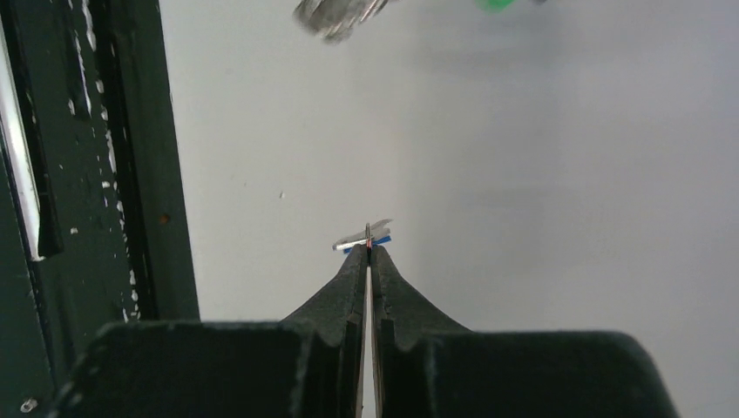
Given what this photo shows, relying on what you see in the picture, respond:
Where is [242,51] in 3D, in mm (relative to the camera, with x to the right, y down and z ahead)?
(-92, -111, 262)

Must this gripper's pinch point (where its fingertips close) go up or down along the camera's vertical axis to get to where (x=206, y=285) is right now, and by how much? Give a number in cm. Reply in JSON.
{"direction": "down", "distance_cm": 4.1}

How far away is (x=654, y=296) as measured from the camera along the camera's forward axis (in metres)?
0.397

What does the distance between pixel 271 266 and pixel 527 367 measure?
0.918 ft

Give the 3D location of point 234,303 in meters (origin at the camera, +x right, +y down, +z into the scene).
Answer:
(-0.108, 0.074, 0.292)

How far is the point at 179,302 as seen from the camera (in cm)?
28.7

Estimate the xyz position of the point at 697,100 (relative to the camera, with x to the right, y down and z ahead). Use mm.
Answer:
(320, -107, 365)

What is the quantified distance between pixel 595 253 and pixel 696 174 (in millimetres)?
138

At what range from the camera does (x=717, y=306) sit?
421mm

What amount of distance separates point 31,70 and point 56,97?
0.020 meters

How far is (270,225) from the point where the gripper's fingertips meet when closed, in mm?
158

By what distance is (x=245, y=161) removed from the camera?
27.6 cm

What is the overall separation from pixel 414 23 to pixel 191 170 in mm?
200

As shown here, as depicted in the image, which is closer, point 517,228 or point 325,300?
point 325,300

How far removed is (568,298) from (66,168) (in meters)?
0.432

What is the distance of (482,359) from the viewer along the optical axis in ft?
0.104

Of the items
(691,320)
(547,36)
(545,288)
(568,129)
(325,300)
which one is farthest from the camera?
(691,320)

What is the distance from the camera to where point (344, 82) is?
28.3 centimetres

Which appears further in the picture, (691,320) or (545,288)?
(691,320)

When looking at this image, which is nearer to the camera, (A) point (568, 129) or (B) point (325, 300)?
(B) point (325, 300)

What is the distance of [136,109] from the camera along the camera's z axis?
0.258 metres

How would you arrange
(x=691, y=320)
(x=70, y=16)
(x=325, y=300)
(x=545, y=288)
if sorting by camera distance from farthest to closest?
(x=691, y=320), (x=545, y=288), (x=70, y=16), (x=325, y=300)

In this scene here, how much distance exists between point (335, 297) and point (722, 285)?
52.1cm

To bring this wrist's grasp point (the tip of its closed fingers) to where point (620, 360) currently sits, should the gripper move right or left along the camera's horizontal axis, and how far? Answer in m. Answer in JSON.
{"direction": "right", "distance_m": 0.023}

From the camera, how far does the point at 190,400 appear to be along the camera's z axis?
1.17 inches

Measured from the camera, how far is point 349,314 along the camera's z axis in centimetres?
8.1

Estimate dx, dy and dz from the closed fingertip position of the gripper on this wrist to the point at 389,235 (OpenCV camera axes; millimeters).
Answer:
(16, 5, 162)
